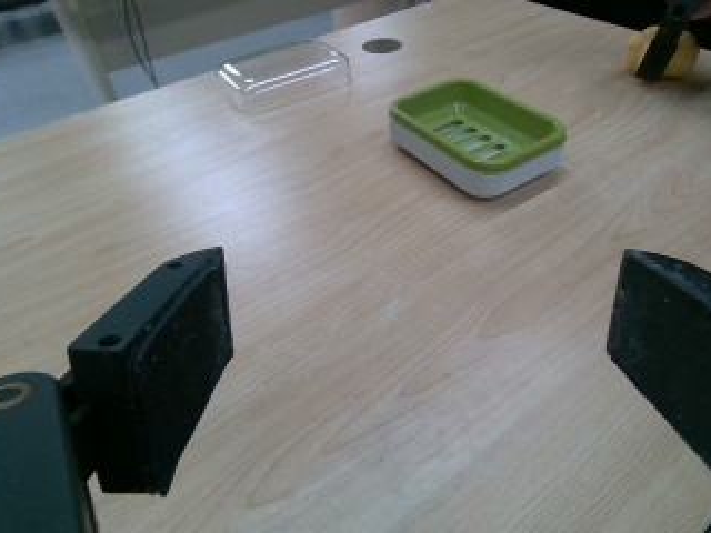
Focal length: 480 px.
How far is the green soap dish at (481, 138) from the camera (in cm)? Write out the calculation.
True span: about 13.7 cm
Opposite edges: (397, 100), (545, 171)
Span in pixels = sqrt((545 - 397)^2 + (171 - 100)^2) = 164 px
Depth = focal length * true span / span in pixels = 480 * 13.7 / 164 = 40.1 cm
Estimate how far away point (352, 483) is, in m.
0.224
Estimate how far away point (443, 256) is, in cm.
32.4
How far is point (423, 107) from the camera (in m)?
0.419
